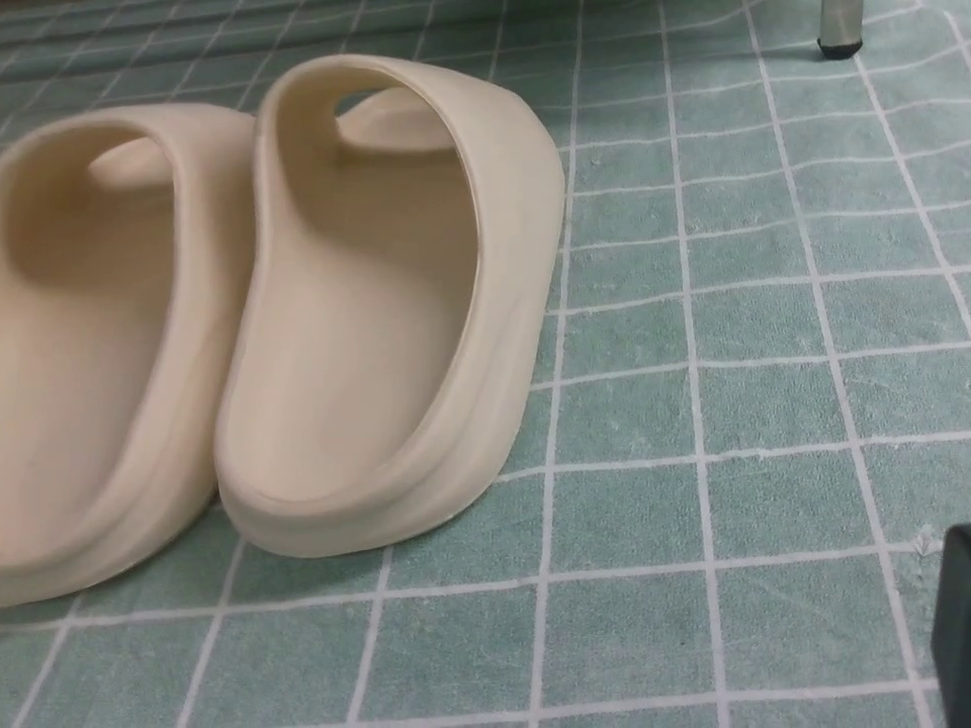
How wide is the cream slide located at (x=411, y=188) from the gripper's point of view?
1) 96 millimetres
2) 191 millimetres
1
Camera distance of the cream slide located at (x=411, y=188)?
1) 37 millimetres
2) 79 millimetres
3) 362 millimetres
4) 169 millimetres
3
